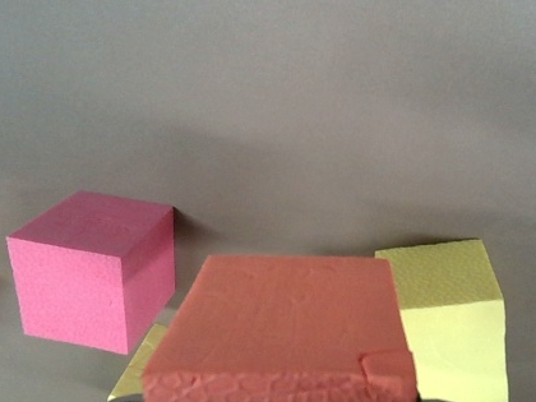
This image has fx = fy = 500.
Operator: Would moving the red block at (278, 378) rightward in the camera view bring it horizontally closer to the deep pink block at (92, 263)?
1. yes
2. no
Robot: 2
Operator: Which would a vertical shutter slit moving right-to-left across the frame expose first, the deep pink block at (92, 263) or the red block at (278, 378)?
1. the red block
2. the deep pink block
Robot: 1
